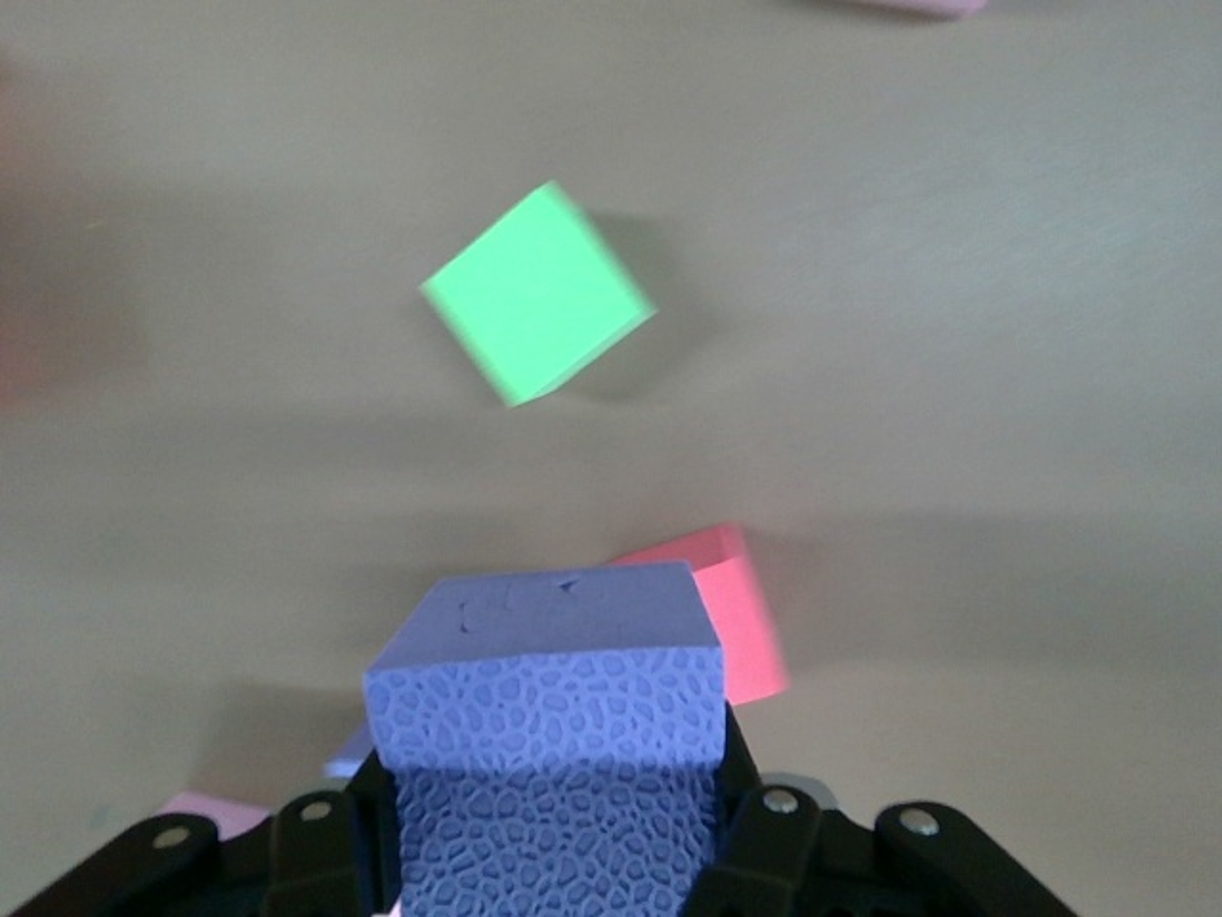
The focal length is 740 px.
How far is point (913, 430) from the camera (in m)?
0.331
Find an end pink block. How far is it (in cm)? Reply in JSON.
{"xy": [718, 558], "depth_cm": 29.9}
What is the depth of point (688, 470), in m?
0.346
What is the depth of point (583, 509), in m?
0.355
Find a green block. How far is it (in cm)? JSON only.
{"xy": [537, 297], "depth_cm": 28.0}
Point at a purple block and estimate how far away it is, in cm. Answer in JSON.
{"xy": [545, 707], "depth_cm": 12.2}
